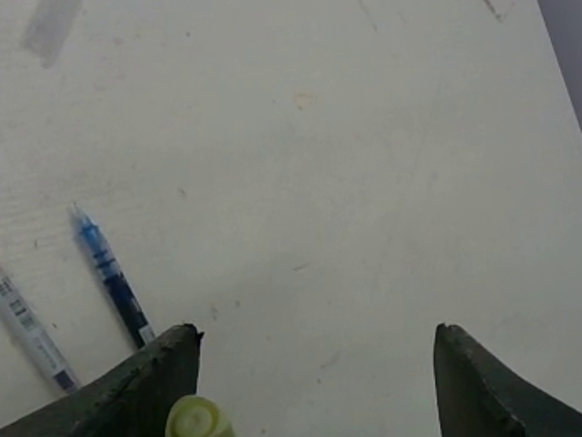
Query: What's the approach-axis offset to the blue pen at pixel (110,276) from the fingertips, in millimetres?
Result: about 106 millimetres
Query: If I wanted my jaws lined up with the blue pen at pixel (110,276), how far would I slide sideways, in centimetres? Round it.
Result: 11 centimetres left
